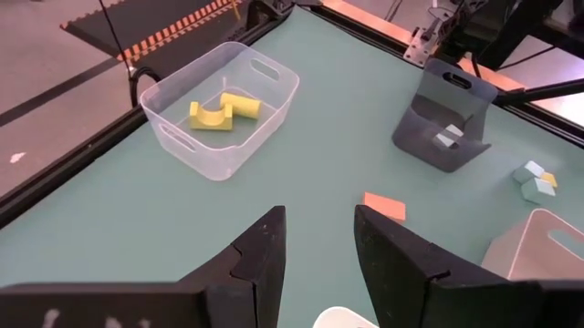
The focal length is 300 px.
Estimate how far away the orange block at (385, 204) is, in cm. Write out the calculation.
Real size ≈ 6.4 cm
Edges: (363, 194), (405, 214)
Apparent size = √((405 − 363)² + (214 − 194)²) = 47 px
Depth = focal length × real size / apparent size = 300 × 6.4 / 47 = 40.9 cm
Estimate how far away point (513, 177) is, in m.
0.518
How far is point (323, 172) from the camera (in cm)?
44.8
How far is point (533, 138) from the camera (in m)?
0.587
